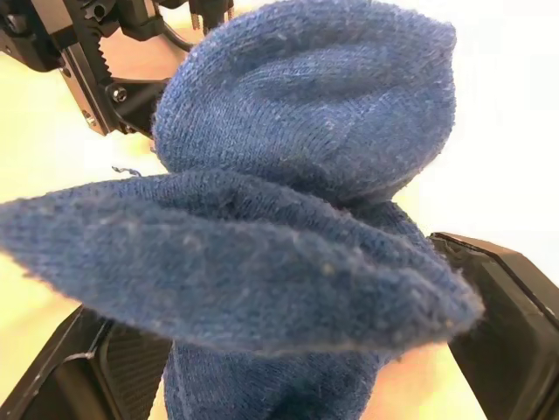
distance camera the point at 336,58
Give it in cm. No need to be exact. Digits only. 7
How far is the point at 236,142 from me, looking through this camera (cm)? No need to be exact. Digits only. 7
Give an estimate of the distance between the point at 472,367 and the point at 153,377. Give it in cm. No need to be exact. Digits only. 7
What's the depth of the point at 206,184 in this frame (cm)? No need to be exact. Digits only. 6
Camera distance of the point at 171,119 (cm)? No need to be exact. Digits only. 7
Which has the larger depth value, the point at 363,376 or the point at 472,367? point at 363,376
please estimate depth for the point at 153,377
Give it in cm. No need to be exact. Digits only. 8
